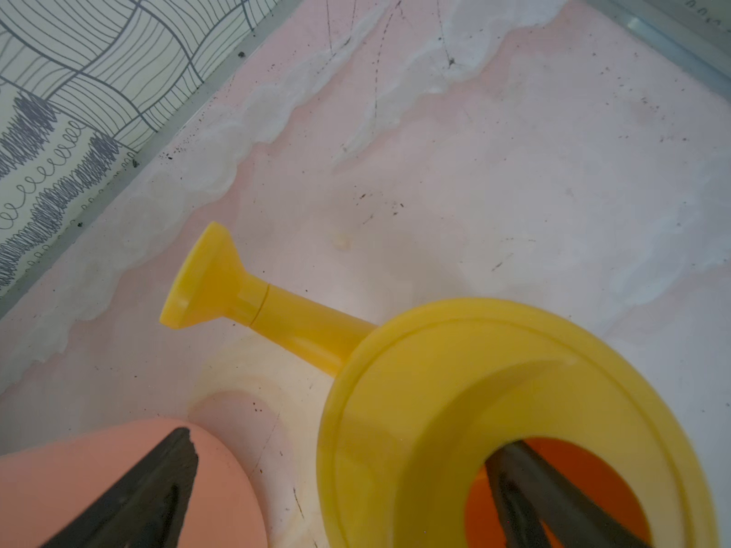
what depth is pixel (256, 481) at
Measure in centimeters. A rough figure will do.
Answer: Pixel (256, 481) sits about 22 centimeters away.
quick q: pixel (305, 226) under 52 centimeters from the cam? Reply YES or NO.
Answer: YES
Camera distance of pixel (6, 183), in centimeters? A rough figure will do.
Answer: 24 centimeters.
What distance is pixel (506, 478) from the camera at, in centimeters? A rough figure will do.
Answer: The camera is 9 centimeters from pixel (506, 478).
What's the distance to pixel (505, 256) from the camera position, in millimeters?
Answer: Estimated at 206 millimeters.
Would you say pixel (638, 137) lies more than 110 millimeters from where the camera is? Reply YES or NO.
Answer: YES
